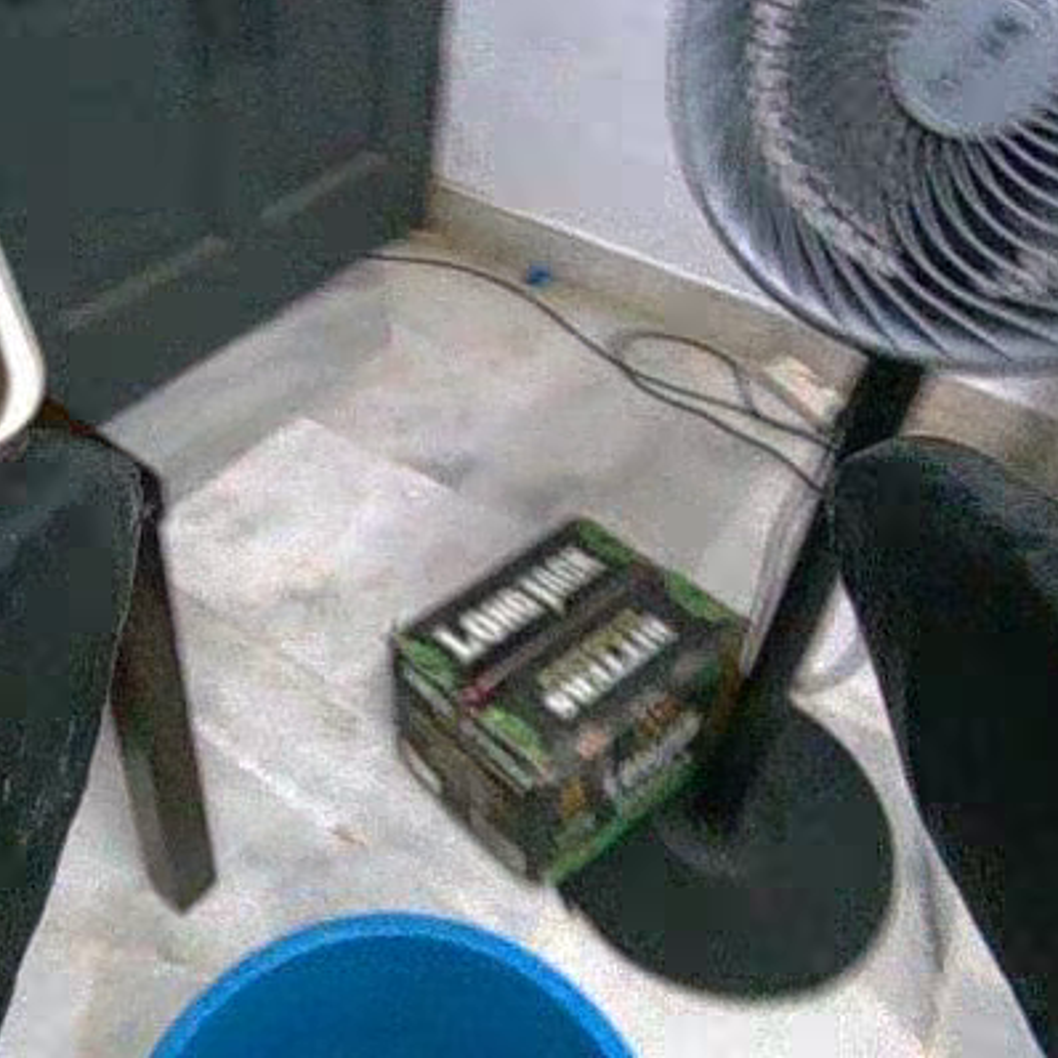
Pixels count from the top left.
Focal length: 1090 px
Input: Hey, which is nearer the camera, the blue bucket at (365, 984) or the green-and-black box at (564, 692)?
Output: The blue bucket
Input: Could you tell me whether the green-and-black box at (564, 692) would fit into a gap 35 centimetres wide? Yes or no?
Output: Yes
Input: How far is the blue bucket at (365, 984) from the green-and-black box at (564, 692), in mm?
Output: Roughly 277 millimetres
